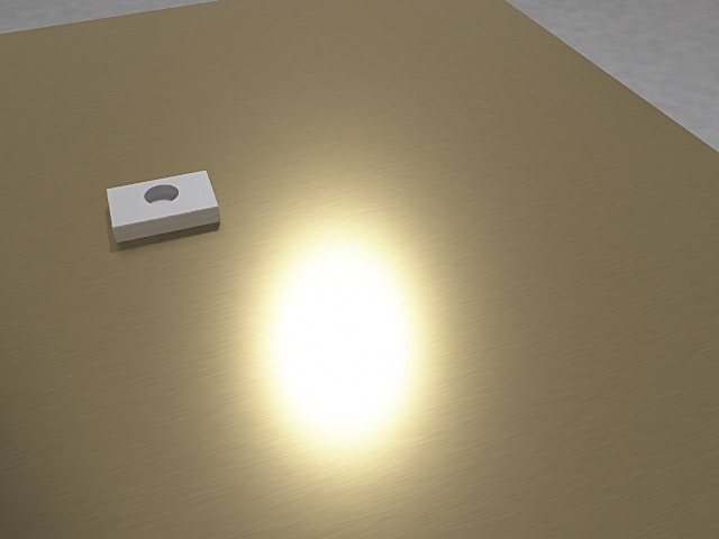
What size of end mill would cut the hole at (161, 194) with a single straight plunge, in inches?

0.9 inches

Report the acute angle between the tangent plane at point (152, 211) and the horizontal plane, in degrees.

0°

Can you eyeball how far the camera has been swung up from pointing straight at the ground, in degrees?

49°

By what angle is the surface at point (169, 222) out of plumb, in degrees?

1°

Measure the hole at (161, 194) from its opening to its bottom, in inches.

0.3 inches

